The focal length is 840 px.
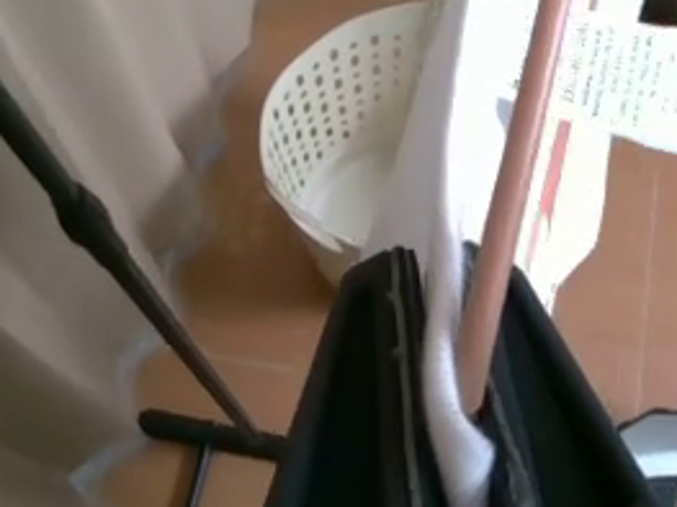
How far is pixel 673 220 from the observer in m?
1.44

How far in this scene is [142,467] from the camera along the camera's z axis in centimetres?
133.9

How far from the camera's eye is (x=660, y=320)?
1.36m

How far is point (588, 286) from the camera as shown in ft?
4.57

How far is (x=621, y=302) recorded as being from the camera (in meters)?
1.38

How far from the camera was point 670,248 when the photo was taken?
1415mm

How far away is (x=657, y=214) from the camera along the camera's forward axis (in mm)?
1442

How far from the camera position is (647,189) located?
146.4 cm
